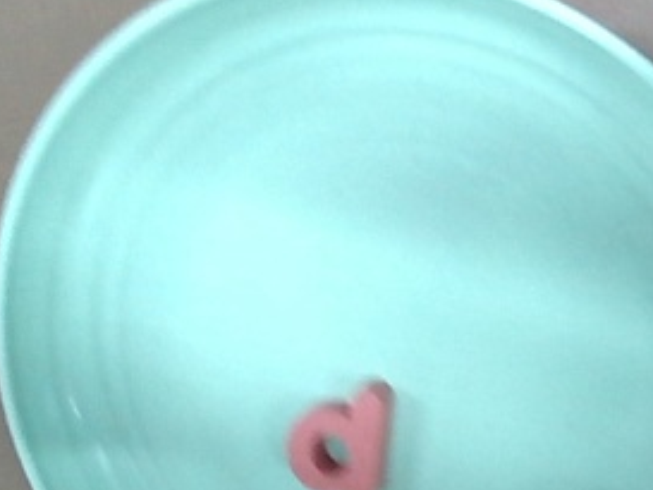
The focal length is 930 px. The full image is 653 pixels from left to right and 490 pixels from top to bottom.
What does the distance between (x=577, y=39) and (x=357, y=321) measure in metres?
0.086

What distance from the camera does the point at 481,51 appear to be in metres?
0.197

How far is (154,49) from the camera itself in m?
0.211

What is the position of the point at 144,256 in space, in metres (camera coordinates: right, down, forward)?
(-0.044, 0.004, 0.240)

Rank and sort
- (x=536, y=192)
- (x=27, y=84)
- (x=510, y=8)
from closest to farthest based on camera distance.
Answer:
1. (x=510, y=8)
2. (x=536, y=192)
3. (x=27, y=84)

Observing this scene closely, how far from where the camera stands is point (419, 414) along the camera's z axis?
0.744 ft

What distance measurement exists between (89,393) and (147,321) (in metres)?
0.024

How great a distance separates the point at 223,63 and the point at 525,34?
0.067m

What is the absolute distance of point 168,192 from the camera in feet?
0.766

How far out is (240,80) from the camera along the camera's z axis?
0.218 metres

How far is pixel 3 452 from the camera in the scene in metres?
0.284

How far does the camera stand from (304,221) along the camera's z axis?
22.7 centimetres

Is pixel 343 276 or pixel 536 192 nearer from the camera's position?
pixel 536 192

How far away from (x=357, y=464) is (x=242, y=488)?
36mm

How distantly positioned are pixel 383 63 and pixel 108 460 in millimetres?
126

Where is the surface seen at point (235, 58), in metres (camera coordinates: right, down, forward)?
(-0.019, -0.040, 0.215)

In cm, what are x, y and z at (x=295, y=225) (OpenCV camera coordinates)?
(-0.7, -0.4, 22.8)

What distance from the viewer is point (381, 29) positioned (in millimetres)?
203

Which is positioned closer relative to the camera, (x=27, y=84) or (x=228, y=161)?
(x=228, y=161)

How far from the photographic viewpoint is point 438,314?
22.0 centimetres

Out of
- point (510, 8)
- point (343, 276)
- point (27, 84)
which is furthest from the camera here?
point (27, 84)

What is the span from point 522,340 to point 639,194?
44 mm

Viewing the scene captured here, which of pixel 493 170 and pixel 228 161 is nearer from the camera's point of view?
pixel 493 170
